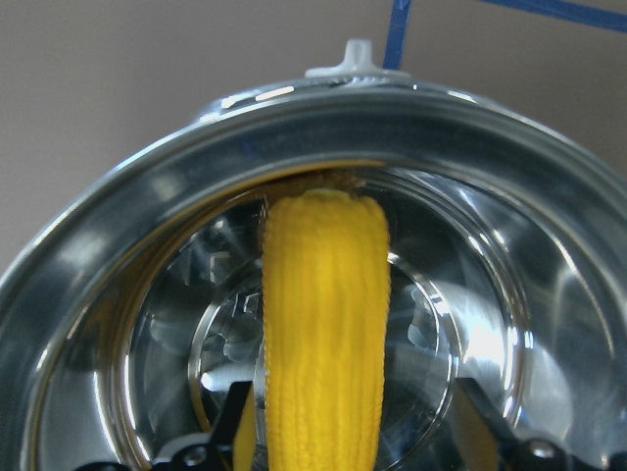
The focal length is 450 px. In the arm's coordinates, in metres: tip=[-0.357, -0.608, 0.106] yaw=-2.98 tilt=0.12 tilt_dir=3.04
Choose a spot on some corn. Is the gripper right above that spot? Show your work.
Corn: at (325, 239)
Spot straight below the gripper: (346, 388)
Offset right in the picture ~ -0.007 m
Offset up in the picture ~ 0.056 m
Picture right, in the arm's axes = (cos(yaw), sin(yaw)) = (cos(-2.98), sin(-2.98)) = (-0.987, -0.161)
Picture up, in the arm's axes = (-sin(yaw), cos(yaw)) = (0.161, -0.987)
Move = offset right * picture right + offset up * picture up = -0.007 * (-0.987, -0.161) + 0.056 * (0.161, -0.987) = (0.016, -0.054) m
New position = tip + move = (-0.357, -0.608) + (0.016, -0.054) = (-0.341, -0.662) m
Length of the move = sqrt(0.016**2 + (-0.054)**2) = 0.056 m
Lined up (within 0.02 m)? 0.056 >= 0.02, so no
